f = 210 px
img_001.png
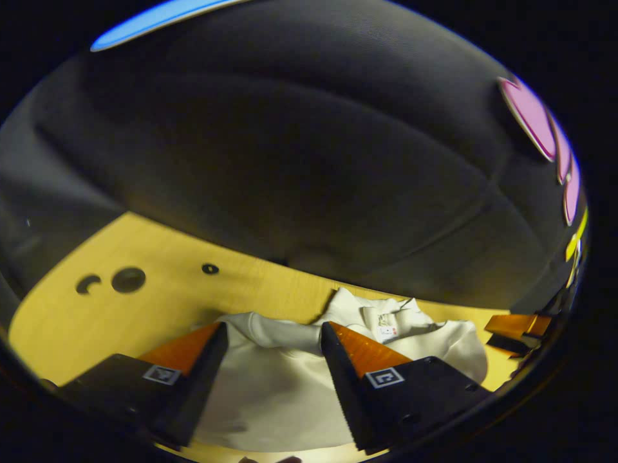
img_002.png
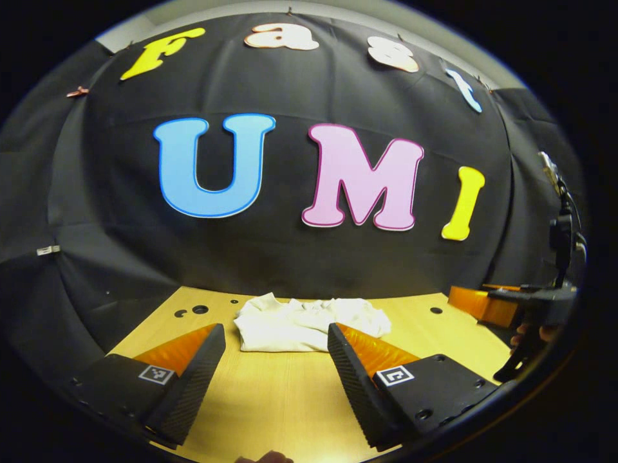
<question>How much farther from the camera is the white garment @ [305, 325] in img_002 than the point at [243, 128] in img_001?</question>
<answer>38.0 centimetres</answer>
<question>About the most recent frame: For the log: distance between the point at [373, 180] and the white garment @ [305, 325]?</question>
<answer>48.4 centimetres</answer>
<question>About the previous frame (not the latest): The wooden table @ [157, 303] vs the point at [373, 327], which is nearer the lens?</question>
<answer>the wooden table @ [157, 303]</answer>
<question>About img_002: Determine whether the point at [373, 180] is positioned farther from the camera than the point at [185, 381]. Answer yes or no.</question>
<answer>yes</answer>
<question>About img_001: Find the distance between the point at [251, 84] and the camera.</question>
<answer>10.8 centimetres</answer>
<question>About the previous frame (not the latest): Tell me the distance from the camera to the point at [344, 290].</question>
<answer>30.2 centimetres</answer>
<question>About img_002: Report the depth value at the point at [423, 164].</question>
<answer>53.4 centimetres</answer>
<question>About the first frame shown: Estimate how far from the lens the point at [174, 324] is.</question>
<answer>16.8 centimetres</answer>
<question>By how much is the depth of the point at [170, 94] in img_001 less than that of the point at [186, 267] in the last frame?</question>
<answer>48.9 centimetres</answer>
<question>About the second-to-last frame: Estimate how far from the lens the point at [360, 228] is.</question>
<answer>20.7 centimetres</answer>
